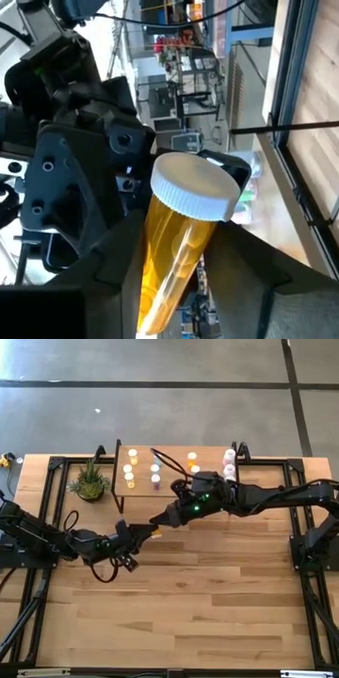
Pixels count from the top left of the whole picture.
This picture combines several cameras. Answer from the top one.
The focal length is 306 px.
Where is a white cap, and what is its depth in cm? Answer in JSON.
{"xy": [193, 186], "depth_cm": 8.5}
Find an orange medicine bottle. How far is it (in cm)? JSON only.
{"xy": [172, 249], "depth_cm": 9.1}
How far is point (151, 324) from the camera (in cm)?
10.2
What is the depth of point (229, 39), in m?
1.52
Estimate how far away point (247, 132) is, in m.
0.39
